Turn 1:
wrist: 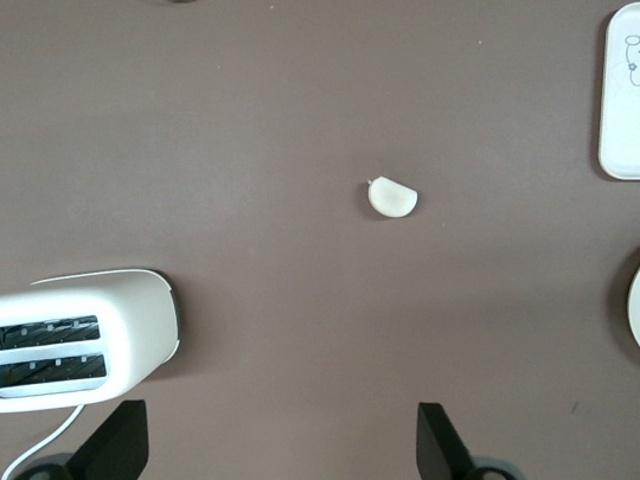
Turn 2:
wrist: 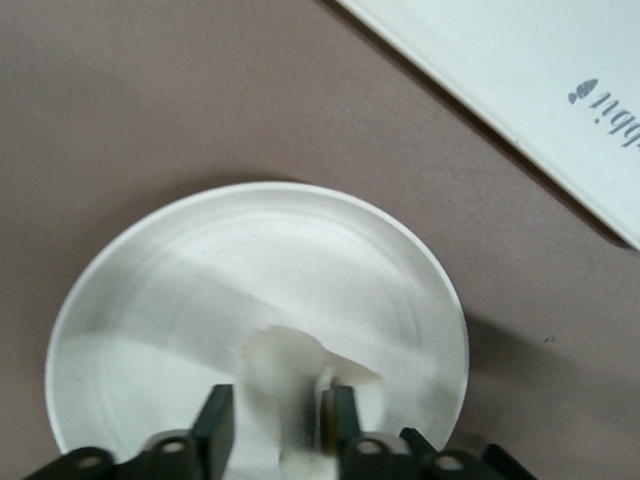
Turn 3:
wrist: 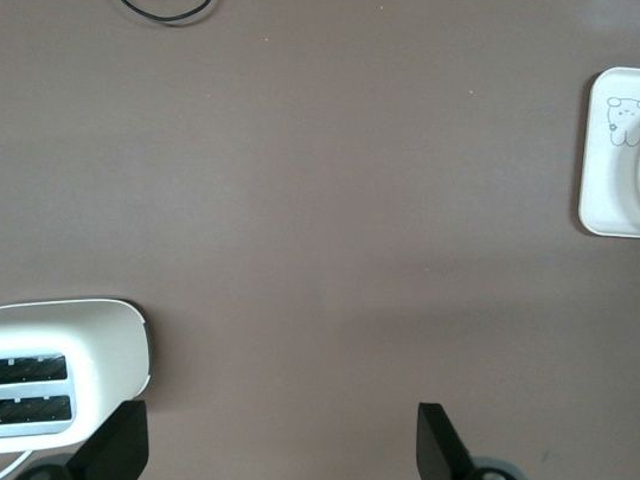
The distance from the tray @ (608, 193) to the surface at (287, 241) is 17in.
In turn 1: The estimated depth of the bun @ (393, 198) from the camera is 24in.
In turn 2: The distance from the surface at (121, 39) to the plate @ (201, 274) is 4in.
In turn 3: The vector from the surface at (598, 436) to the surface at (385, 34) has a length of 25in.
